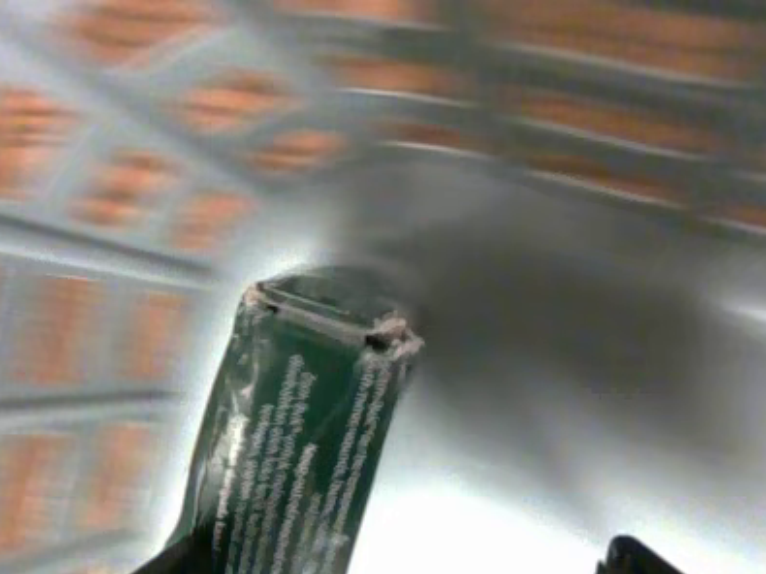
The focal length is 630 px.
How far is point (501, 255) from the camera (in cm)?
13.6
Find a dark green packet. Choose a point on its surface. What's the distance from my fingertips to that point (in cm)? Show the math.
Where the fingertips would meet: at (396, 573), depth ≈ 9.5 cm
Dark green packet: at (326, 346), depth ≈ 8.5 cm
Ahead = object depth - fingertip depth = 8.5 - 9.5 = -1.0 cm
Right of the fingertips ≈ -0.9 cm
Down from the fingertips ≈ -3.4 cm
Distance = sqrt(ahead^2 + right^2 + down^2) = sqrt((-1.0)^2 + (-0.9)^2 + (-3.4)^2) = 3.7 cm
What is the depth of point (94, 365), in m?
0.127
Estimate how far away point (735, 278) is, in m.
0.120
